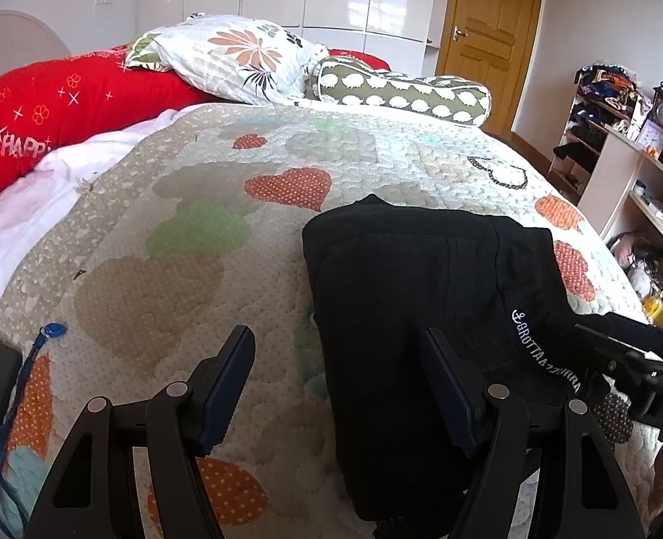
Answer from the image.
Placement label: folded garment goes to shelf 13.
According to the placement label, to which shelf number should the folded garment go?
The folded garment should go to shelf 13.
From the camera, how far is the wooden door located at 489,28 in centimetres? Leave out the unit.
176.4
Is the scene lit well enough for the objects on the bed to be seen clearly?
Yes, the scene is bright enough for the objects on the bed to be seen clearly.
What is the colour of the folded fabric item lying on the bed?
Black.
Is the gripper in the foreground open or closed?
It is open.
